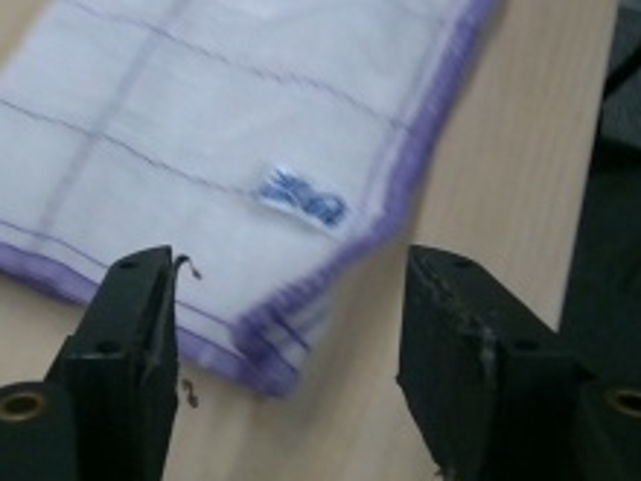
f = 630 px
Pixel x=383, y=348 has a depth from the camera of 16.9 cm.
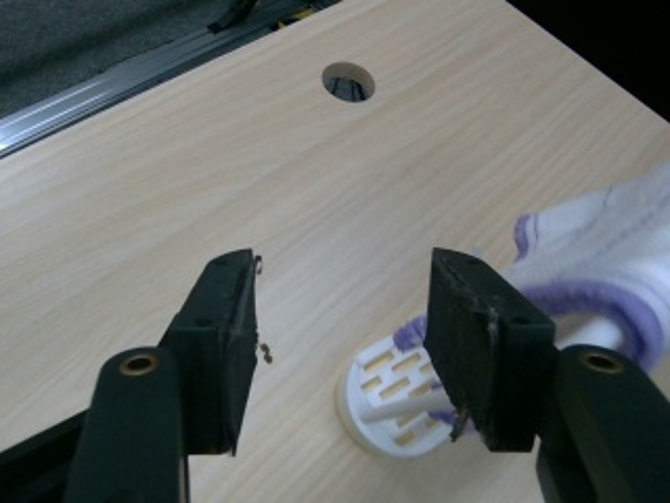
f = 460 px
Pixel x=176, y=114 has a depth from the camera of 34.8 cm.
